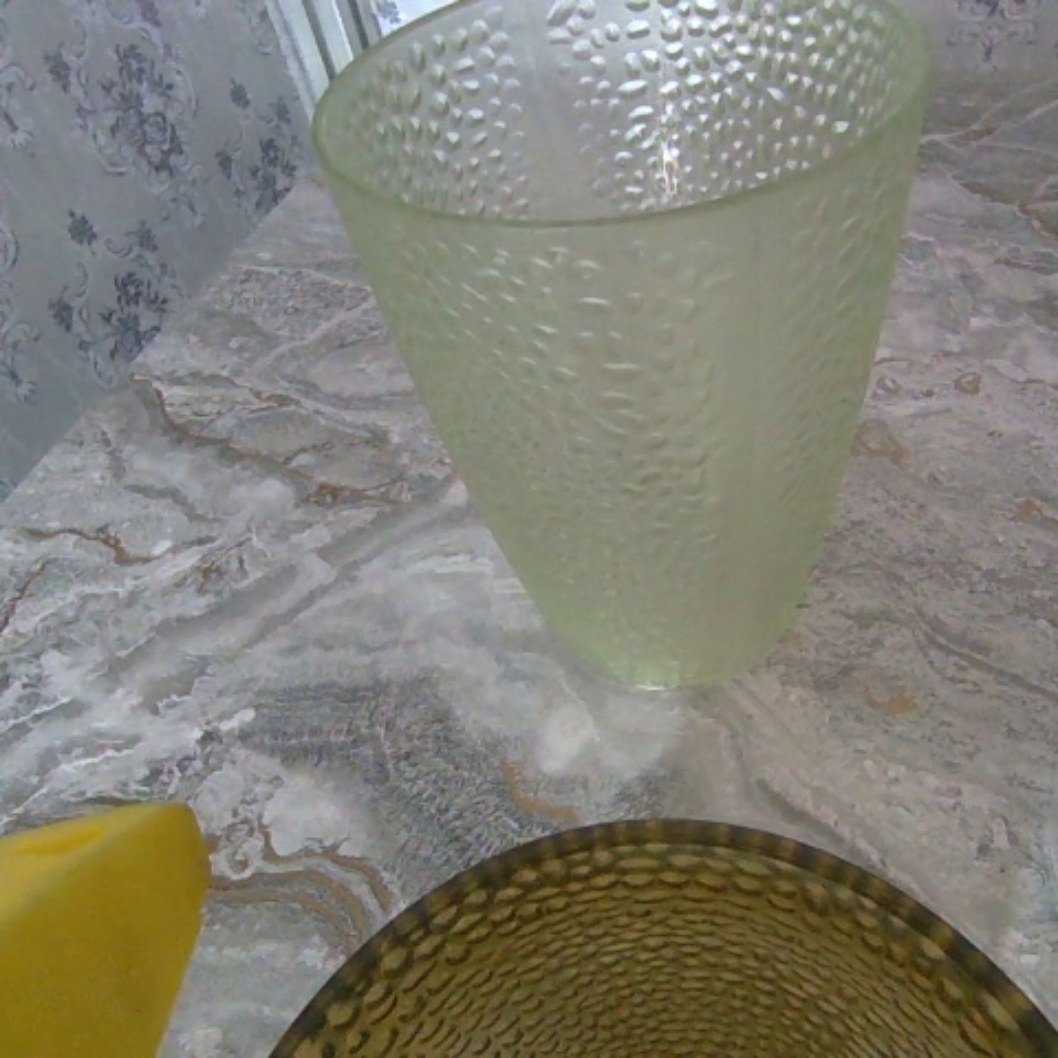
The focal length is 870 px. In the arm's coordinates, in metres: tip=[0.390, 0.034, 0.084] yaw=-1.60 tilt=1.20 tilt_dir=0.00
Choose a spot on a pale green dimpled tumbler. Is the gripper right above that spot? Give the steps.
Pale green dimpled tumbler: at (649, 133)
Going straight down, the gripper lands at: (668, 1017)
Gap right in the image ≈ 0.007 m (as if seen from straight overhead; perspective puts the point's pixel left of the landing spot)
Gap up in the image ≈ 0.115 m
Image right, in the arm's axes = (cos(yaw), sin(yaw)) = (cos(-1.60), sin(-1.60)) = (-0.029, -1.000)
Image up, in the arm's axes = (-sin(yaw), cos(yaw)) = (1.000, -0.029)
Move = gap right × image right + gap up × image up = 0.007 × (-0.029, -1.000) + 0.115 × (1.000, -0.029) = (0.115, -0.010) m
Target = tip + move = (0.390, 0.034) + (0.115, -0.010) = (0.505, 0.024) m
Length of the move = √(0.115² + (-0.010)²) = 0.115 m
Lined up (within 0.02 m)? 0.115 ≥ 0.02, so no
